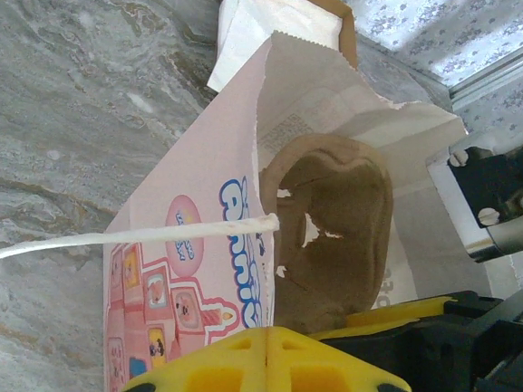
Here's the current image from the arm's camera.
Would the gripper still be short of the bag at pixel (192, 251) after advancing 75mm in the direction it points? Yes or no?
no

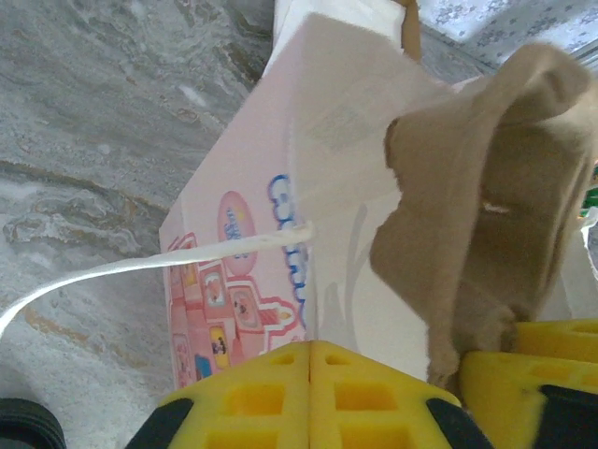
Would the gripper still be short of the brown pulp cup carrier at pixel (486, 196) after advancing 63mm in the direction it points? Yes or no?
yes

